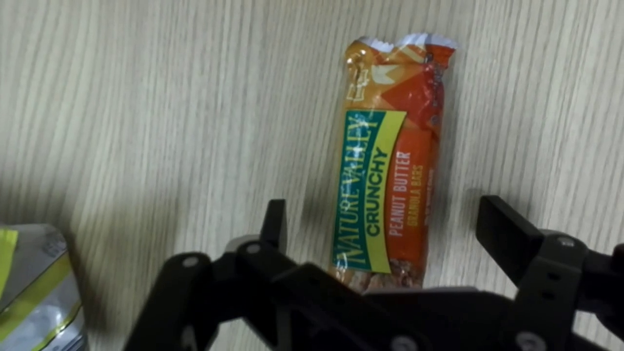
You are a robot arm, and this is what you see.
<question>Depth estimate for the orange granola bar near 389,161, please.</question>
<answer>roughly 14.2 cm</answer>
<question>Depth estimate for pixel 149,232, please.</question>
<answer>roughly 19.0 cm</answer>
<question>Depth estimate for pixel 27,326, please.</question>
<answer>roughly 15.5 cm</answer>
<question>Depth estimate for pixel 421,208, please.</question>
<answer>roughly 14.3 cm</answer>
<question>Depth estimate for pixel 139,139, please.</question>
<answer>roughly 18.6 cm</answer>
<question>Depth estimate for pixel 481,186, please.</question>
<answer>roughly 16.5 cm</answer>
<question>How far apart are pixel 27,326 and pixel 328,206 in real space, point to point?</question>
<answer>roughly 14.3 cm</answer>
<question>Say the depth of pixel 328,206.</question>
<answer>roughly 17.5 cm</answer>
